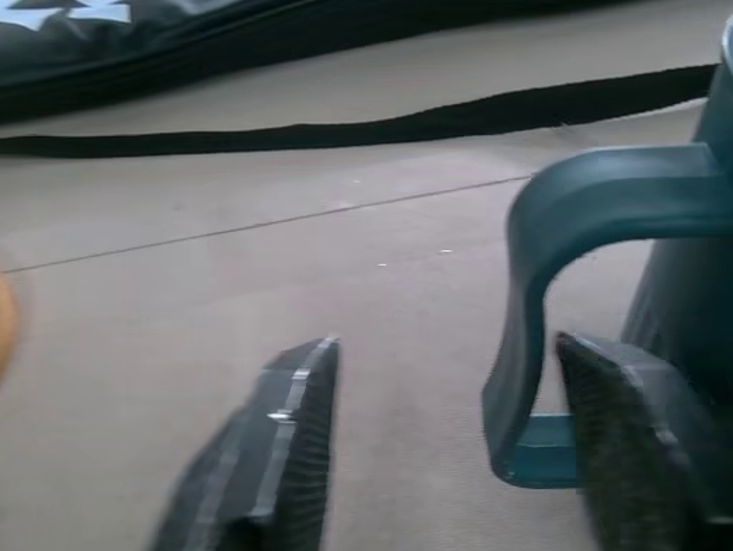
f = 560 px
The range from the camera to the point at (692, 404) is 2.7 in.
The camera is separated from the point at (235, 463) by 2.6 in.
By my estimate, the point at (450, 144) is 9.6 in from the camera.
The depth of the point at (443, 231) is 7.9 in.
The actual distance between the point at (443, 231) and the point at (692, 404) is close to 5.4 in.
